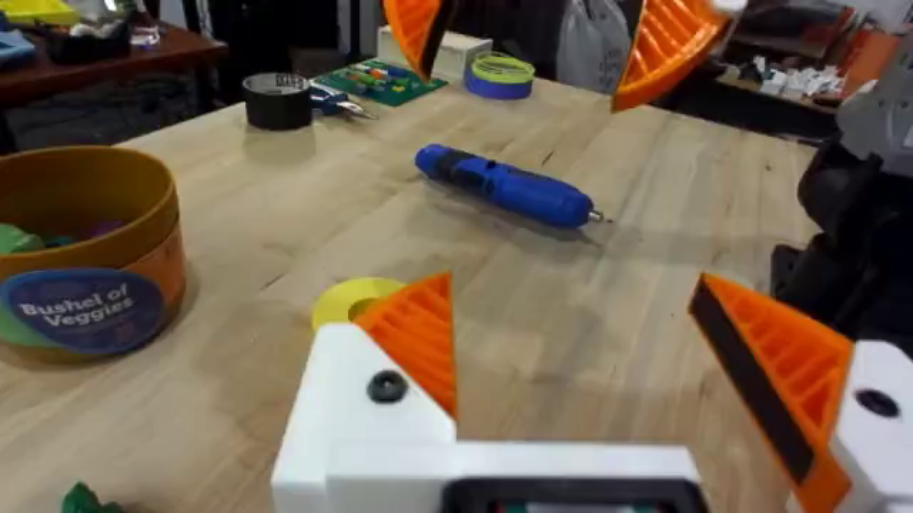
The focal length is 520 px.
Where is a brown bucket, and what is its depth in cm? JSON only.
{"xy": [86, 248], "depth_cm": 29.2}
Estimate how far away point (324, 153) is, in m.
0.639
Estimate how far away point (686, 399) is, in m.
0.373
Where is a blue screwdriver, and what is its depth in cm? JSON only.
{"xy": [502, 187], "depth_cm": 54.6}
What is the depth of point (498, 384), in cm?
36.6
